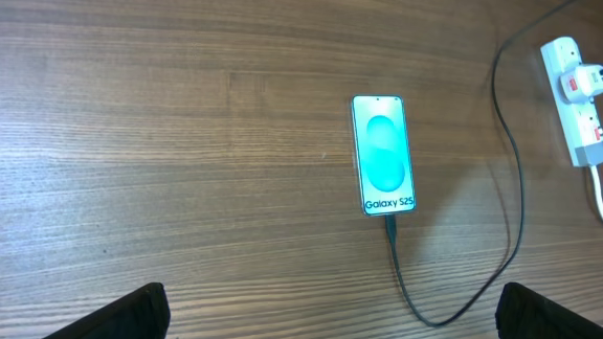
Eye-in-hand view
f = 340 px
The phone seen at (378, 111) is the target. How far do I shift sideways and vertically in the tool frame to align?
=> Right 5.2 centimeters and down 3.5 centimeters
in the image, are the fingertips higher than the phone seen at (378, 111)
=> No
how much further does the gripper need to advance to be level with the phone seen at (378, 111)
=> 34.3 centimeters
